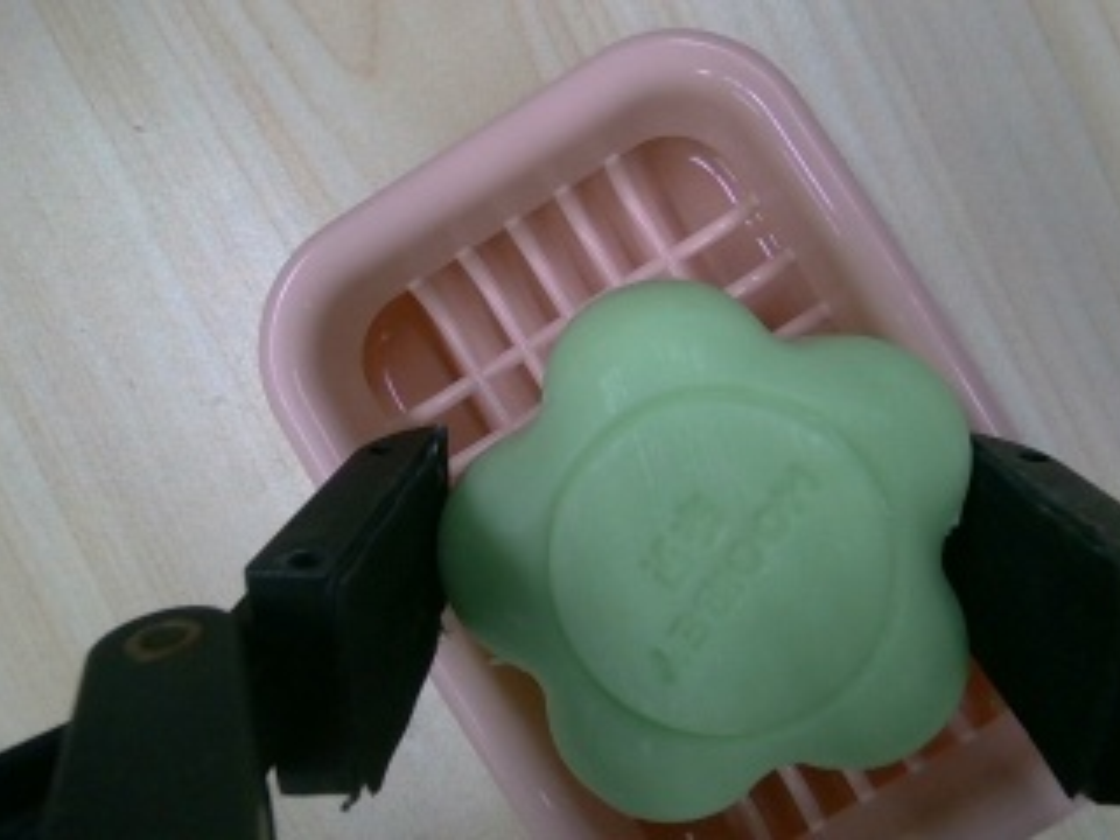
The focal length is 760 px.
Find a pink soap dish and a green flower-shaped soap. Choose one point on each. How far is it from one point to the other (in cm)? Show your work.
Pink soap dish: at (404, 278), depth ≈ 11.0 cm
Green flower-shaped soap: at (719, 561), depth ≈ 8.2 cm
Difference in the image plane ≈ 5.5 cm
Depth difference = 11.0 − 8.2 = 2.8 cm
Total distance = √(difference in the image plane² + depth difference²) = √(5.5² + 2.8²) = 6.2 cm
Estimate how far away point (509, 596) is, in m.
0.076
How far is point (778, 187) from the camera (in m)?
0.102
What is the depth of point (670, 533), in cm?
8.2
